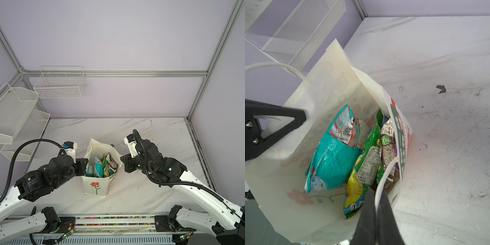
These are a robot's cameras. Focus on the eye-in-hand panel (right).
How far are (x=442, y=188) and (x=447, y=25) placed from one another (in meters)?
0.50

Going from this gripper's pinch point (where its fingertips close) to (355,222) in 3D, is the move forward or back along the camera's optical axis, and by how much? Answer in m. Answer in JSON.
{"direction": "forward", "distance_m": 0.106}

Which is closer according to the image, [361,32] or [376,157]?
[376,157]

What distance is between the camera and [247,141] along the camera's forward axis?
0.18 metres

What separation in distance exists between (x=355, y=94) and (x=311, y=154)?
0.420 ft

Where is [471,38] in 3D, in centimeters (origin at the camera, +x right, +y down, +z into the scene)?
(32.2, -24.3, 39.8)

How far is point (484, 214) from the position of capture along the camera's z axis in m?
0.26

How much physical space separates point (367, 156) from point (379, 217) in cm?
15.9

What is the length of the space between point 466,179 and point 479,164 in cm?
4.0

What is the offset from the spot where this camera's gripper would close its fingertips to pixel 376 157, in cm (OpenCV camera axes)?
(1.0, 0.7, 13.8)

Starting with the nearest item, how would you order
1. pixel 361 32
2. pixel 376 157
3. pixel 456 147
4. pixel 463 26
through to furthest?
pixel 376 157 → pixel 456 147 → pixel 463 26 → pixel 361 32

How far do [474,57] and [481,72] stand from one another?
55mm

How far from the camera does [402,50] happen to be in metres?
0.51

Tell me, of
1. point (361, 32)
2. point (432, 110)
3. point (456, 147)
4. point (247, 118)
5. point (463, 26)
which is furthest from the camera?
point (361, 32)

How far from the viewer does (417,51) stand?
0.48 metres

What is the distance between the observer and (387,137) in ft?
0.75

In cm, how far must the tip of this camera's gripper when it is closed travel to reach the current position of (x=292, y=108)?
17.3

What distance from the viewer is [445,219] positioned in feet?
0.92

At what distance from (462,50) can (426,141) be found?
0.29 m

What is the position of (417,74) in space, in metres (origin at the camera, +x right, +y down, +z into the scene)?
(0.166, -0.150, 0.441)

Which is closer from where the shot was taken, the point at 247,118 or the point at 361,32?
the point at 247,118

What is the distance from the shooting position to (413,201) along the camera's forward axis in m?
0.32

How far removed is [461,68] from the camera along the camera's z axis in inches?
14.95

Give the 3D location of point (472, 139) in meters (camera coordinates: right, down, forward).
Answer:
(0.244, 0.037, 0.304)

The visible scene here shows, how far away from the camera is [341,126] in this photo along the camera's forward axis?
0.22 metres

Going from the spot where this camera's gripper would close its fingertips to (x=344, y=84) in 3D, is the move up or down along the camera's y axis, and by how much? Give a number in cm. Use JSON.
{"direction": "up", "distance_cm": 10.8}
